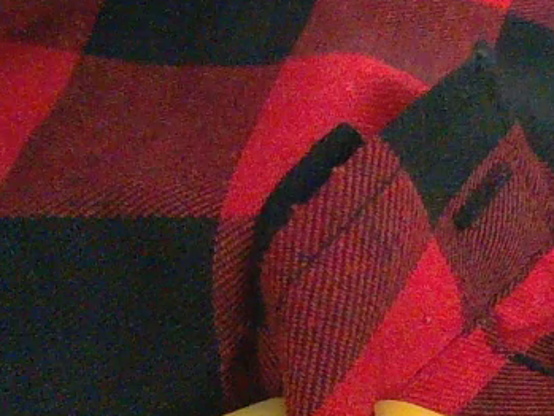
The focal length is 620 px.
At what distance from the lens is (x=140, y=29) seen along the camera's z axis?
11.9cm

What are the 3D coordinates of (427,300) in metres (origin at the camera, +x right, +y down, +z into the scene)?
(0.024, 0.015, 0.096)

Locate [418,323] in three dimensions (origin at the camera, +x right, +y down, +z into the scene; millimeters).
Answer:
(22, 18, 95)

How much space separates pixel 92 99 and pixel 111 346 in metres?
0.044

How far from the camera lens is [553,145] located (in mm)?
118

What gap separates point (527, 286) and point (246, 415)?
0.054 metres

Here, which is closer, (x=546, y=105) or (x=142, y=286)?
(x=142, y=286)

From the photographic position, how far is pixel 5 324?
0.323 ft

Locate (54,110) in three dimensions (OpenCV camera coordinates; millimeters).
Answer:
(-38, -17, 112)

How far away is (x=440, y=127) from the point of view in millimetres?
108

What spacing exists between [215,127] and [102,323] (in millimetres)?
38

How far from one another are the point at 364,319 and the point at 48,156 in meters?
0.060

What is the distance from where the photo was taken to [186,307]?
9.8cm

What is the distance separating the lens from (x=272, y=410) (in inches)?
3.31

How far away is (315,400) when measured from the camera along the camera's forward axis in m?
0.079

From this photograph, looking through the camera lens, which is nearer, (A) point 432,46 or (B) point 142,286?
(B) point 142,286

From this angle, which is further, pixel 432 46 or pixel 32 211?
pixel 432 46

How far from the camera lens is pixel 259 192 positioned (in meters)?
0.103

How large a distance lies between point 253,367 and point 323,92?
50 mm

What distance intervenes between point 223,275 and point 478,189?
47 millimetres

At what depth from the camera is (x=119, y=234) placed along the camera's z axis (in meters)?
0.102
